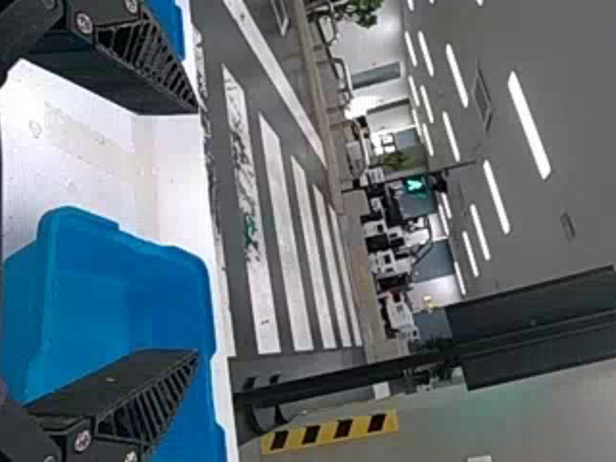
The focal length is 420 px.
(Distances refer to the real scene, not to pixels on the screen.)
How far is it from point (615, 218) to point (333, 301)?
10.369 feet

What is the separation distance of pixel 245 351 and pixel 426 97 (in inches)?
241.17

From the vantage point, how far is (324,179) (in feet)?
22.32

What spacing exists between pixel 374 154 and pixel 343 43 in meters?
2.10

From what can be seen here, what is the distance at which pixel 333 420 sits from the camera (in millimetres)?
2343

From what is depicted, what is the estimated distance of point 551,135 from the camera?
152.99 inches

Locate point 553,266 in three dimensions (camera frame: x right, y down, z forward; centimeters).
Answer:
(291.4, 42.6, 467.9)

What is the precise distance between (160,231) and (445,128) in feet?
24.04

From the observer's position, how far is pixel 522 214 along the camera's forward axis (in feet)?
17.67

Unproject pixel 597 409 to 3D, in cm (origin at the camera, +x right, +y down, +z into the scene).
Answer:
(144.9, 89.6, 194.3)

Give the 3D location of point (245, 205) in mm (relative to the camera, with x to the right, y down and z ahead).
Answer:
(-444, -188, 3097)

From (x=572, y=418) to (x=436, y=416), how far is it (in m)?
0.68

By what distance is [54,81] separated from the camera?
1.615 ft

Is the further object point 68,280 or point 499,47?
point 499,47

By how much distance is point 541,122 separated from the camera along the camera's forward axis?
158.21 inches

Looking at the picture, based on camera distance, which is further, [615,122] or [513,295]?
[615,122]

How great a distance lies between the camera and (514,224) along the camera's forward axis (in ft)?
19.05

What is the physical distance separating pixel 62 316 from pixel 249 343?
2.27m

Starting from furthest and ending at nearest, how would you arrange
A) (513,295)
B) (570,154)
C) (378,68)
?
(378,68) > (570,154) > (513,295)

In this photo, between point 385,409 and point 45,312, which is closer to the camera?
point 45,312

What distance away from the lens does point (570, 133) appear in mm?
3484

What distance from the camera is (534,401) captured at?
80.20 inches

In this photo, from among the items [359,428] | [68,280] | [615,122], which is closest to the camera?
[68,280]
